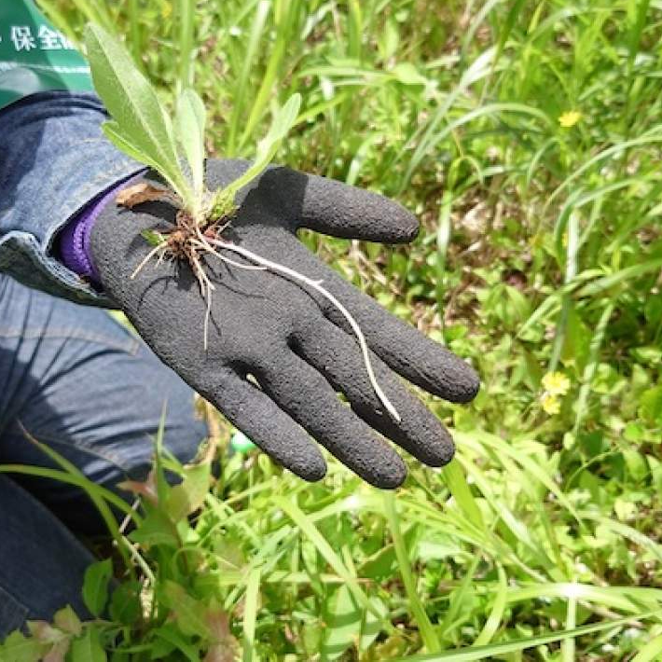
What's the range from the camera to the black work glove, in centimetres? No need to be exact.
61
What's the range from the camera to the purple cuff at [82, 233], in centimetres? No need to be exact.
67
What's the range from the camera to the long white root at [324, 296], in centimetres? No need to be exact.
62
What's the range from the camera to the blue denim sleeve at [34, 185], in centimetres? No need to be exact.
68
